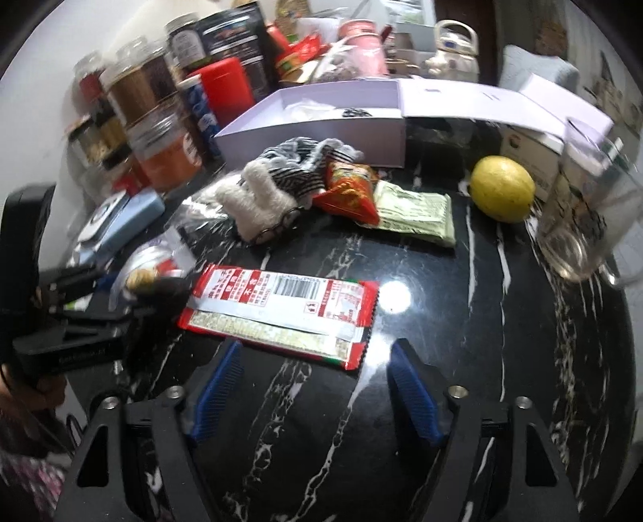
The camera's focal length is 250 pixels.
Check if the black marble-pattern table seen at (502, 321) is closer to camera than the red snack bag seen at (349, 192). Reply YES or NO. YES.
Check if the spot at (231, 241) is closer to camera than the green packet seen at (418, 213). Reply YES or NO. NO.
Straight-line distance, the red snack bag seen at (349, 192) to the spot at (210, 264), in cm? My estimate is 13.1 cm.
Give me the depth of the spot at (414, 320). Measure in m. The depth is 0.141 m.
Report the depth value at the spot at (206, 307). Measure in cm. 16.9 cm, roughly.
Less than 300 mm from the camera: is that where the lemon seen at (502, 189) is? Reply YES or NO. YES.
